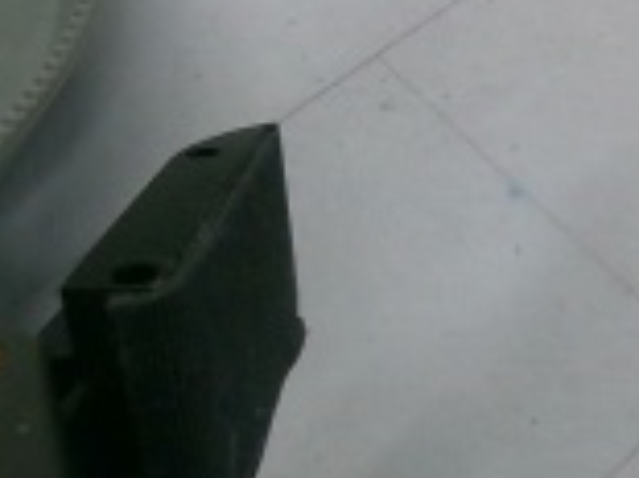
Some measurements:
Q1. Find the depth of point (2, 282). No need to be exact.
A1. ~17 cm

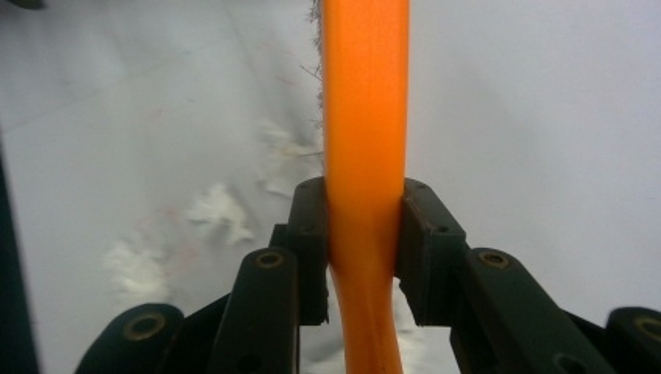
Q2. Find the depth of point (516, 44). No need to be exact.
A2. ~25 cm

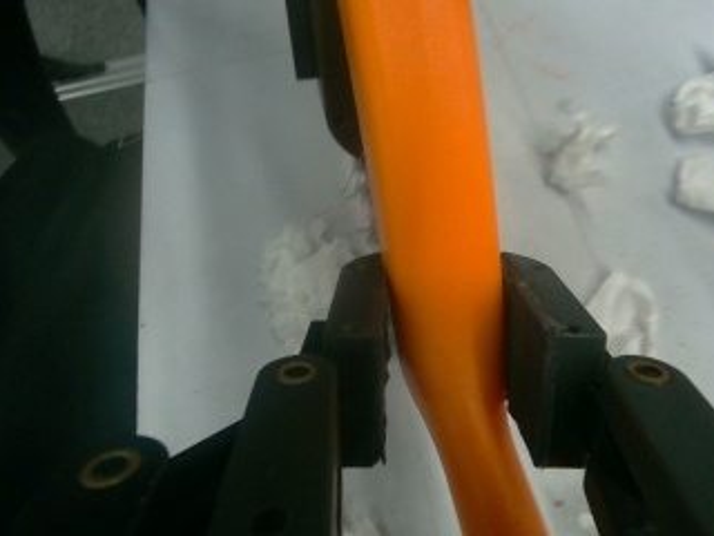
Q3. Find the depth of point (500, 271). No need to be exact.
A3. ~9 cm

